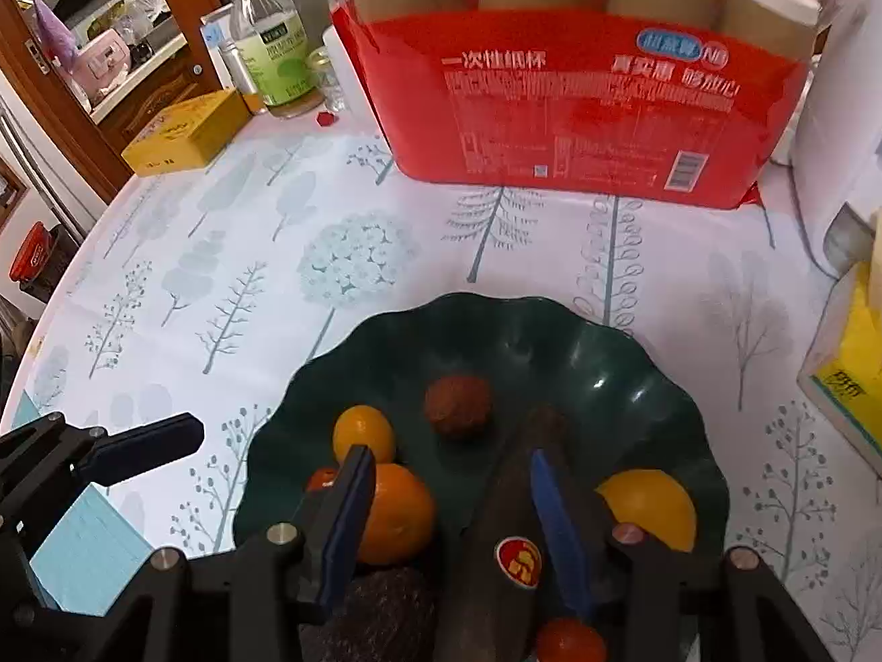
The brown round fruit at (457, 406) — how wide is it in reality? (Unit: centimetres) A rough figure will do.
Maybe 3 centimetres.
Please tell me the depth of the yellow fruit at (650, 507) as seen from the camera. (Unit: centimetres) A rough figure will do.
Maybe 14 centimetres.
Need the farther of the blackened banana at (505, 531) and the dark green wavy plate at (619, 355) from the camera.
The dark green wavy plate sits farther back.
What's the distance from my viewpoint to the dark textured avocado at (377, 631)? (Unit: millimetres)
Somewhere near 125 millimetres.
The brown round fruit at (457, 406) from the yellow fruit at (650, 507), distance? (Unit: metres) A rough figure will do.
~0.10 metres
